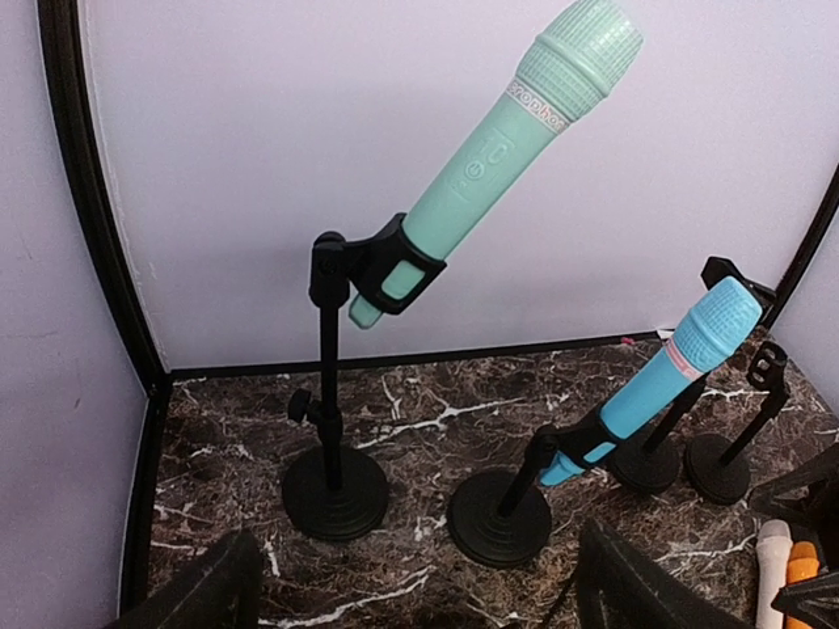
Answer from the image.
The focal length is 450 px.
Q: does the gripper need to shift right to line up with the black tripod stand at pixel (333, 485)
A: No.
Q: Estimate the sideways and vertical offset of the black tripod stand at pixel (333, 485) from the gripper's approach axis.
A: 7.8 cm to the left, then 23.6 cm down.
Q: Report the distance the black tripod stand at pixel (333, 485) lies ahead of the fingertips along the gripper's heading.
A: Approximately 25.3 cm.
